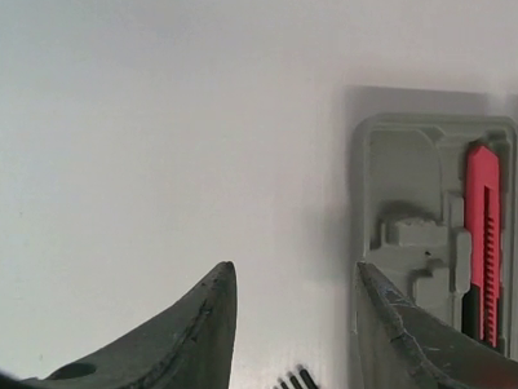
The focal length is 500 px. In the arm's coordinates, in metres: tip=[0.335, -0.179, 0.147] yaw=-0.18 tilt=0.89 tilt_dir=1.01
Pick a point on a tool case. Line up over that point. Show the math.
Tool case: pixel (408, 158)
Spot straight below the gripper: (194, 232)
Offset right in the picture ≈ 0.133 m
Offset up in the picture ≈ 0.040 m
Picture right, in the arm's axes = (cos(yaw), sin(yaw)) = (cos(-0.18), sin(-0.18)) = (0.984, -0.179)
Picture up, in the arm's axes = (-sin(yaw), cos(yaw)) = (0.179, 0.984)
Move = offset right × picture right + offset up × picture up = 0.133 × (0.984, -0.179) + 0.040 × (0.179, 0.984) = (0.138, 0.016) m
New position = tip + move = (0.335, -0.179) + (0.138, 0.016) = (0.473, -0.163) m
Length of the move = √(0.138² + 0.016²) = 0.139 m
Lined up to begin with (within 0.02 m)? 0.139 ≥ 0.02, so no
